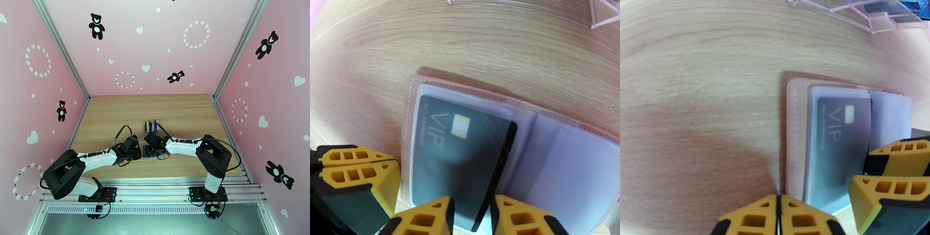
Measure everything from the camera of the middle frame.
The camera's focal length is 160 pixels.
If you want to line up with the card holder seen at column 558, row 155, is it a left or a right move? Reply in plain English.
For the card holder seen at column 558, row 155, it's right.
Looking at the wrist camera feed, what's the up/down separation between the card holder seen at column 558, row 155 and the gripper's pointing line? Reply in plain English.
You need 33 millimetres up.
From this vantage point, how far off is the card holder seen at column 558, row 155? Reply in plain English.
It's roughly 77 millimetres from the lens.
